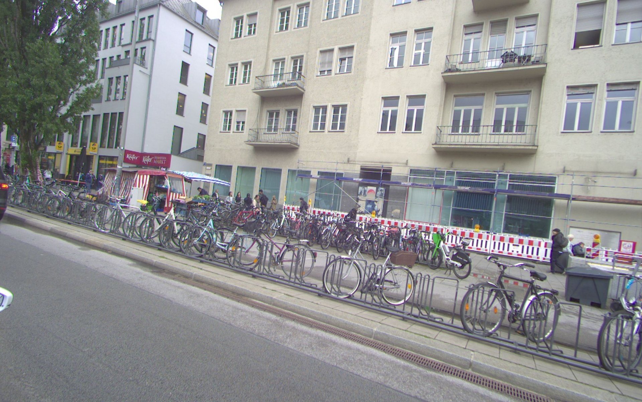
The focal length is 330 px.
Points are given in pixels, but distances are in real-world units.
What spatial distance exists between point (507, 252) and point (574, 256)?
3.69m

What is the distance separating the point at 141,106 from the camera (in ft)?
109

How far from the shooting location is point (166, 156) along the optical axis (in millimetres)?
31486

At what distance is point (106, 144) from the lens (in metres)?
34.1

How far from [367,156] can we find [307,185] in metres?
4.99

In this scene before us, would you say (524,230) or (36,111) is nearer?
(524,230)

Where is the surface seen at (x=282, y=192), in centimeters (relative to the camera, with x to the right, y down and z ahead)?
(-303, -129, 2473)

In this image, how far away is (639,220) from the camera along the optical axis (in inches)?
579

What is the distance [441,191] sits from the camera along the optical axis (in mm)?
19685

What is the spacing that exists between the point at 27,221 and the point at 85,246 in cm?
329

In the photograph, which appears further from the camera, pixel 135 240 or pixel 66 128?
pixel 66 128

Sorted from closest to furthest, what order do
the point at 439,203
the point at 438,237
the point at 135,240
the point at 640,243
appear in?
the point at 135,240
the point at 438,237
the point at 640,243
the point at 439,203

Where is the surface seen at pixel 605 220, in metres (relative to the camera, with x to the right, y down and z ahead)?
(13.10, 0.46, 15.26)

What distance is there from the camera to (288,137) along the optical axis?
25050 mm

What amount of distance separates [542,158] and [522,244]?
14.4ft

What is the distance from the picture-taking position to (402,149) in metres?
20.3

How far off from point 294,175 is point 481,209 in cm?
1287

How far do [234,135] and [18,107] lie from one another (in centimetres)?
1391

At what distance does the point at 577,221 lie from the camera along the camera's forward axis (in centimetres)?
1579

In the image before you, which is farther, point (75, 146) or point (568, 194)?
point (75, 146)

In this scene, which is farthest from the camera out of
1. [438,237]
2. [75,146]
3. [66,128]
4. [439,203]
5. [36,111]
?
[75,146]

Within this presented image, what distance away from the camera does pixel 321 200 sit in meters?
23.5

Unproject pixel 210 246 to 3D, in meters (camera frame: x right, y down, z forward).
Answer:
(-2.40, 0.76, 7.07)
